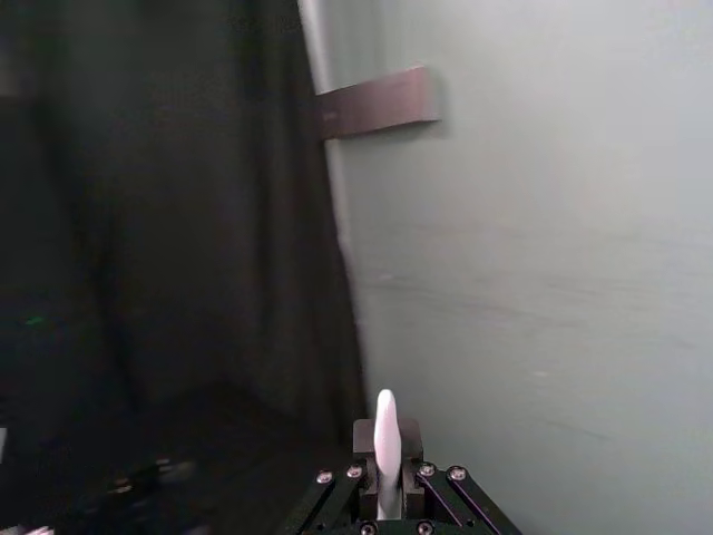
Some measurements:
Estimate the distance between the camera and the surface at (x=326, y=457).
25.2in
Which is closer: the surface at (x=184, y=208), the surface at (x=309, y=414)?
The surface at (x=184, y=208)
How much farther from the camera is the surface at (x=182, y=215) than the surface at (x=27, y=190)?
5.6in
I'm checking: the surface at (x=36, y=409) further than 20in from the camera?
Yes
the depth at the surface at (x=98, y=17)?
26.7in
